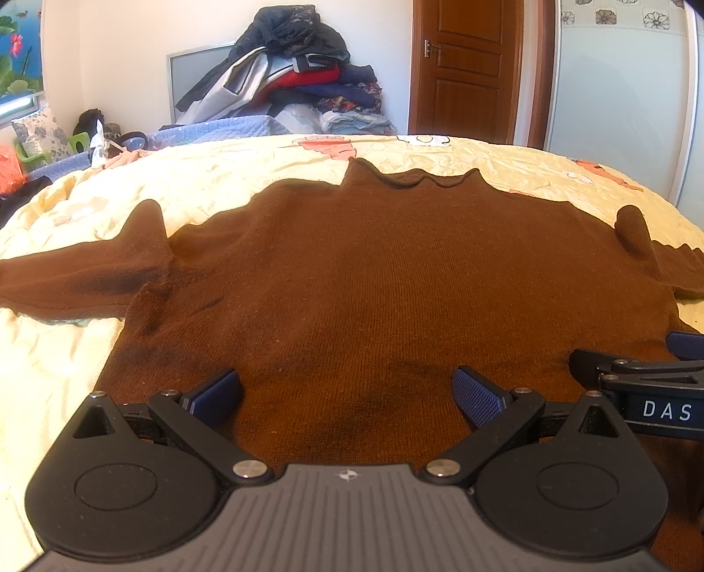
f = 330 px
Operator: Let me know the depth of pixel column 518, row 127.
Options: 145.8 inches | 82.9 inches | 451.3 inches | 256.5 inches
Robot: 82.9 inches
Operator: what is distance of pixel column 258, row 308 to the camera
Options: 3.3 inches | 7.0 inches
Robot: 7.0 inches
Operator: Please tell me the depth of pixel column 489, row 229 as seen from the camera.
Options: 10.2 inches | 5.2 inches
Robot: 10.2 inches
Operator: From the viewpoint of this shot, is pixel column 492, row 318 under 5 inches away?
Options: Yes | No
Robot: No
